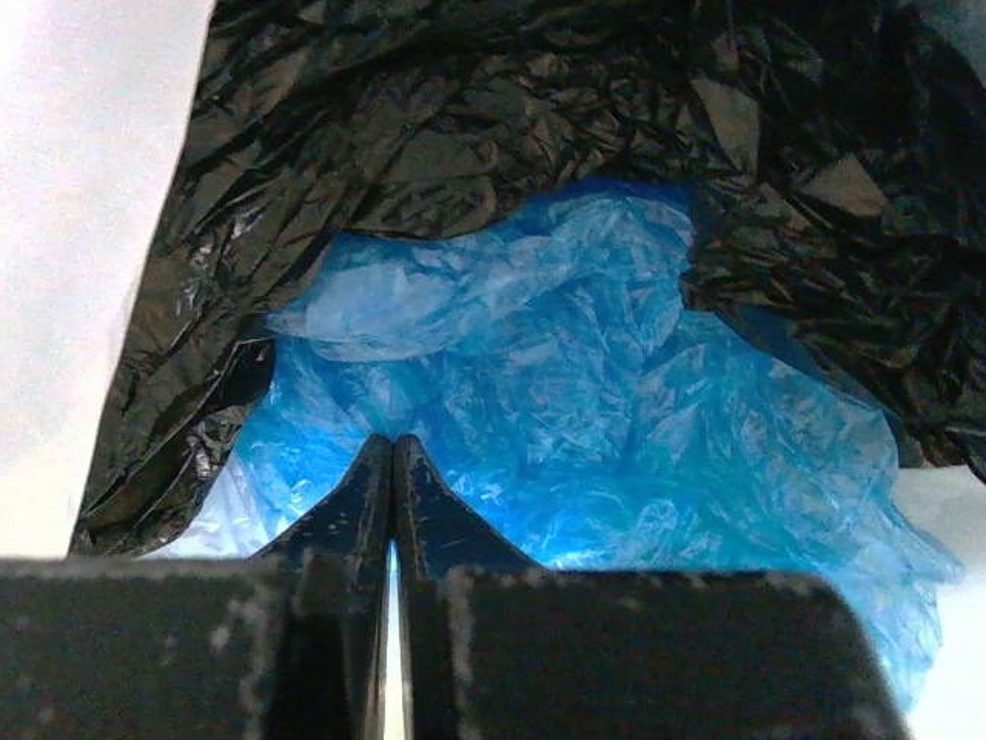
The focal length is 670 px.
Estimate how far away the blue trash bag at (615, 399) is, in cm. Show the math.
Physical size: about 14.1 cm
Opposite edges: (283, 310), (895, 474)
Apparent size = sqrt((895 - 283)^2 + (474 - 310)^2) = 634 px
Depth = focal length * physical size / apparent size = 670 * 14.1 / 634 = 14.9 cm
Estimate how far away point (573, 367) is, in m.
0.156
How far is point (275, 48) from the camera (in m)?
0.153
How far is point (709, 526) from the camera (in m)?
0.144
